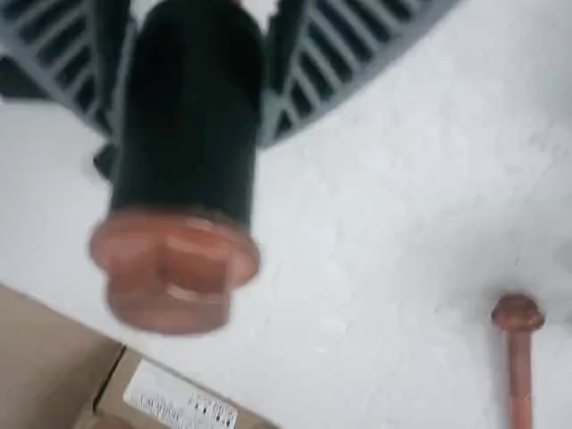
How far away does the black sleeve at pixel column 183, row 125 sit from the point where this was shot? about 10.5 centimetres
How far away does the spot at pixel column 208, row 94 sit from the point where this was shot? about 11.1 centimetres
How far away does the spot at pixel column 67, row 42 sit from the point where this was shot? about 10.0 centimetres
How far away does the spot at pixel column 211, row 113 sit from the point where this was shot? about 10.8 centimetres
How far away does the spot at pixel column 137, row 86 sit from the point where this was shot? about 11.3 centimetres
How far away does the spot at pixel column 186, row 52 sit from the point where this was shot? about 11.4 centimetres
